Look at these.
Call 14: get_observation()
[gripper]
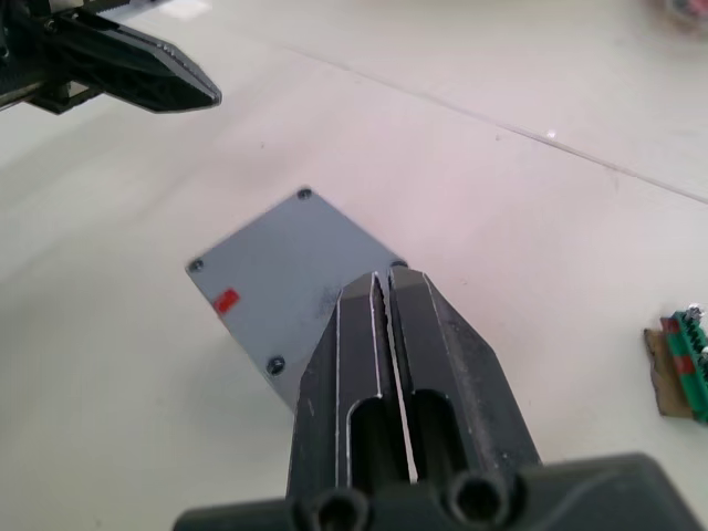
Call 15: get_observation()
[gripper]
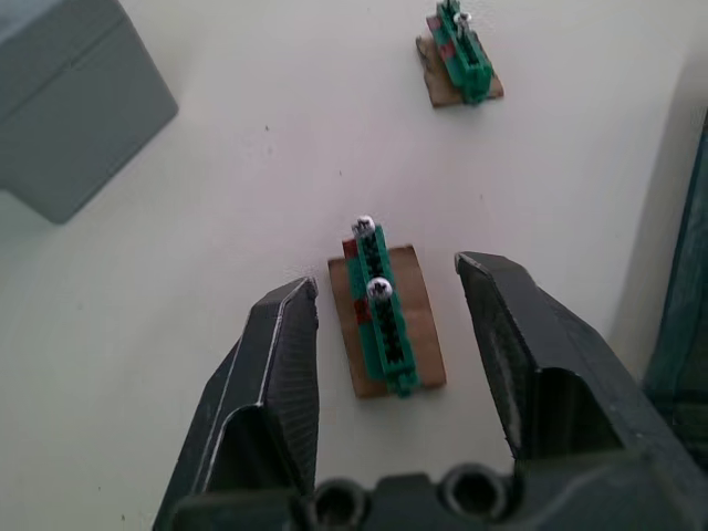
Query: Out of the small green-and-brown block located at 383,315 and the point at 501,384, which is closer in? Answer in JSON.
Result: {"answer": "point at 501,384"}
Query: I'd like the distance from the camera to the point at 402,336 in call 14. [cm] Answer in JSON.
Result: {"answer_cm": 7.1}
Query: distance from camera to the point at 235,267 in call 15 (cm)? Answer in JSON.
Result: {"answer_cm": 13.2}
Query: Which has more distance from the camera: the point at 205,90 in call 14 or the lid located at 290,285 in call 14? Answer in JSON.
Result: {"answer": "point at 205,90 in call 14"}
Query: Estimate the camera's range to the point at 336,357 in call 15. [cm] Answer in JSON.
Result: {"answer_cm": 11.6}
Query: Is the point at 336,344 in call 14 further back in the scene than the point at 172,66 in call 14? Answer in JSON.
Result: {"answer": false}
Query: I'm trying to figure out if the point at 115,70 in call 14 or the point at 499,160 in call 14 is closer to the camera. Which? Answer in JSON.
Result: {"answer": "point at 115,70 in call 14"}
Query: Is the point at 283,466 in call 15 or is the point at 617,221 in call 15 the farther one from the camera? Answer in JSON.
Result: {"answer": "point at 617,221 in call 15"}
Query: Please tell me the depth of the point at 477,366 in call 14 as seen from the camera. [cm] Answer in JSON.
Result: {"answer_cm": 6.6}
